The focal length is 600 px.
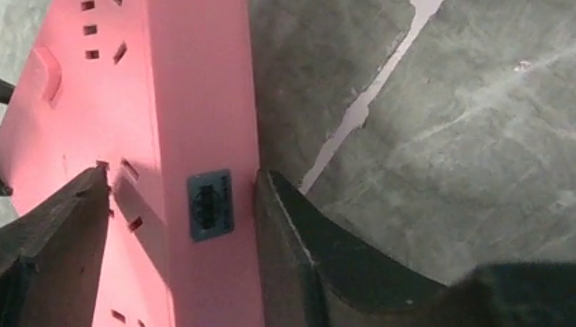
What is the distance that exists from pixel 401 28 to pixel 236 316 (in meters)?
0.078

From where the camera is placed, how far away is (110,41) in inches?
5.26

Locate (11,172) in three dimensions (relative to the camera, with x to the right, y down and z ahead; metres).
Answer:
(-0.101, 0.004, 0.207)

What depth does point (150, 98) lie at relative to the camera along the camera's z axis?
0.402ft

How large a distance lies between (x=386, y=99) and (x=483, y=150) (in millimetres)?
27

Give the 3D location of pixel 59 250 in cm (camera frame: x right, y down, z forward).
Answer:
(-3.8, 1.4, 9.6)

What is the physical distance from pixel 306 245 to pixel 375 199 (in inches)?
2.20

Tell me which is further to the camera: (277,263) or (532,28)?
(532,28)

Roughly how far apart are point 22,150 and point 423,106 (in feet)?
0.441

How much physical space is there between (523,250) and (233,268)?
0.197 ft

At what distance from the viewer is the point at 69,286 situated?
10.2 centimetres

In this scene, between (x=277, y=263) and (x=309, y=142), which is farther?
(x=309, y=142)

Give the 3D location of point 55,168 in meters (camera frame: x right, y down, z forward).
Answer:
(-0.072, 0.002, 0.177)

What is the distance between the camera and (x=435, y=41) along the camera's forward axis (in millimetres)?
137

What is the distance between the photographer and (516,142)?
124 millimetres

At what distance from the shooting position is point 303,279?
0.274 feet

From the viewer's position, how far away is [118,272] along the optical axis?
0.152 metres

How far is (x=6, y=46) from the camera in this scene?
1.171 ft

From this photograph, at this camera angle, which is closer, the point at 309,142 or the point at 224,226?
the point at 224,226

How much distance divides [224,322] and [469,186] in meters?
0.062

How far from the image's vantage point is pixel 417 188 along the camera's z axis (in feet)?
0.461

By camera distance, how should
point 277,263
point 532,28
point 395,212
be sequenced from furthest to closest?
1. point 395,212
2. point 532,28
3. point 277,263

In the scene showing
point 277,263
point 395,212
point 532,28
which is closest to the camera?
point 277,263
